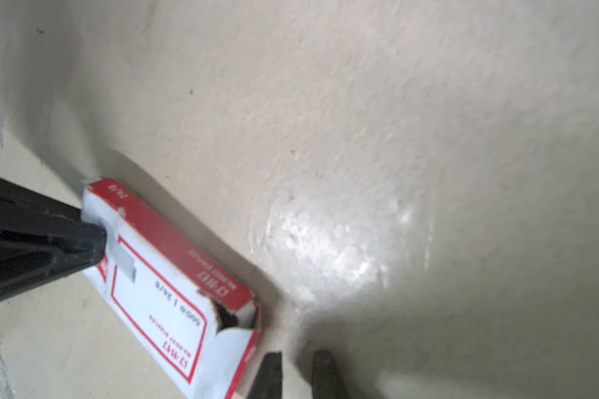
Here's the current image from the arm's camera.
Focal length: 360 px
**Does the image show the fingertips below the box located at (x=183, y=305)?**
Yes.

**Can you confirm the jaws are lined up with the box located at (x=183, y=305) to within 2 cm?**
No.

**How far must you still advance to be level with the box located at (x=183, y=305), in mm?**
17 mm.

